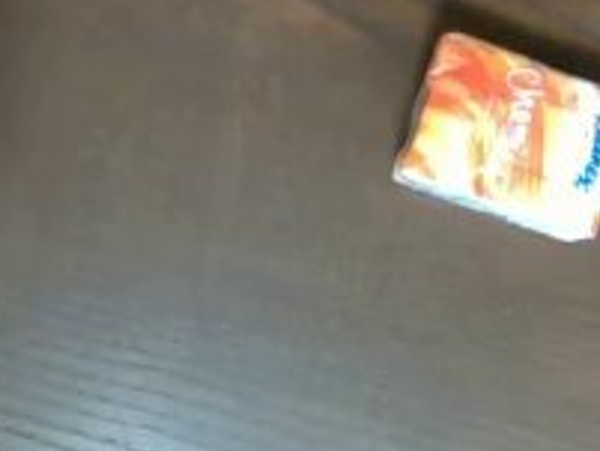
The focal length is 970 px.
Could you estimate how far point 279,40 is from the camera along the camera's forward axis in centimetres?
36.1

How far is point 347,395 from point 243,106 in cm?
11.2

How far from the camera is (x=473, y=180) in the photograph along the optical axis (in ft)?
1.083

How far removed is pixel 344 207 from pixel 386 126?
3.3cm

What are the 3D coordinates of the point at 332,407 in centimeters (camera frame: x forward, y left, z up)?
(36.0, -1.3, -6.8)

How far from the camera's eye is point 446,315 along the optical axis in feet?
1.177

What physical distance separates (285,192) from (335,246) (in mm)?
27

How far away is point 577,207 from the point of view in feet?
1.081

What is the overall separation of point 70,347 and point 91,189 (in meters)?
0.057

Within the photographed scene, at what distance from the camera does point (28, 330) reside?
14.35 inches

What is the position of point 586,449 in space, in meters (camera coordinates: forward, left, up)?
(0.357, -0.110, -0.086)

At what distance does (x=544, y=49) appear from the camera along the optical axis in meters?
0.358

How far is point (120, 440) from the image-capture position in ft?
1.192

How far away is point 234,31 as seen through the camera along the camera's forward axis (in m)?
0.362

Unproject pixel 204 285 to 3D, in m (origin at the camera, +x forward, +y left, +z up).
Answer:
(0.362, 0.033, -0.022)

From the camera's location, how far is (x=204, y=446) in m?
0.362
